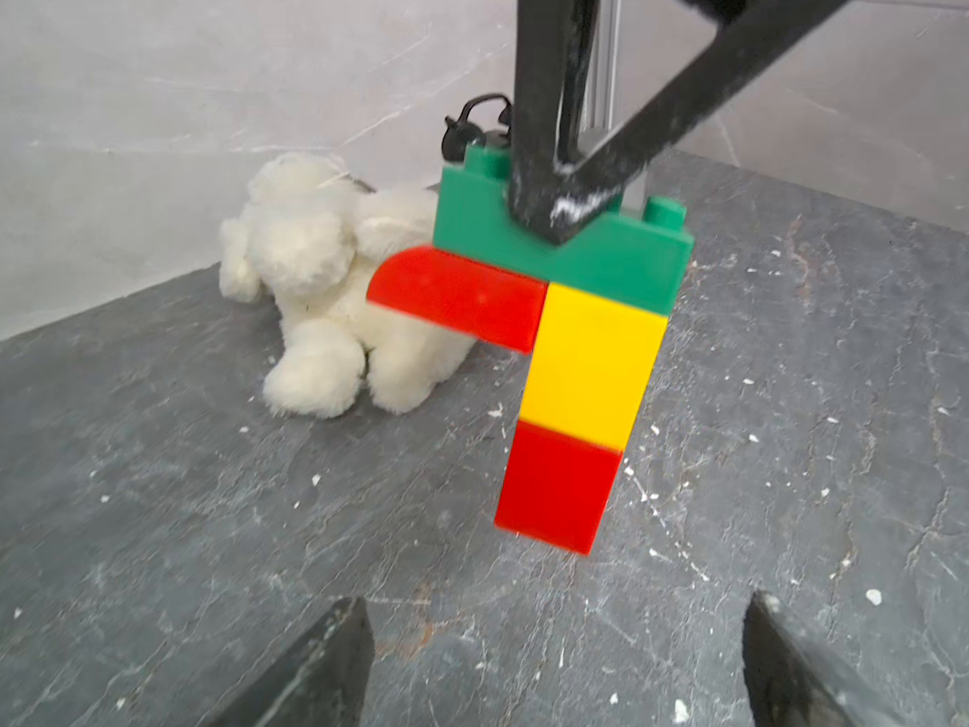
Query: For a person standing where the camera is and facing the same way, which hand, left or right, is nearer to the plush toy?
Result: Left.
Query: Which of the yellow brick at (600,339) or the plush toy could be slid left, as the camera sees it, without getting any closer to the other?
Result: The plush toy.
